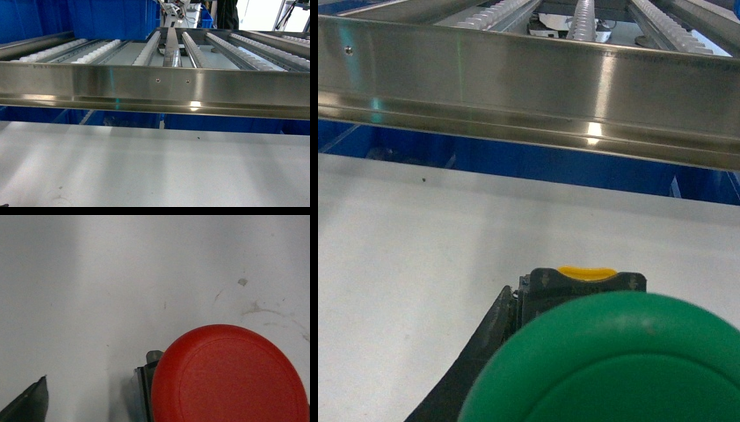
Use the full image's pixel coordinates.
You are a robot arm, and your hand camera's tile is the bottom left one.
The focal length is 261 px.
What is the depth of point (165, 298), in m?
0.141
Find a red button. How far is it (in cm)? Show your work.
Location: (230, 402)
Opposite edges: (151, 403), (307, 403)
Apparent size = 307 - 151 = 156 px
Real size: about 3.8 cm
Distance = focal length * real size / apparent size = 261 * 3.8 / 156 = 6.4 cm
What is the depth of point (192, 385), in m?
0.064
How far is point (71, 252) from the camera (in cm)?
14.6
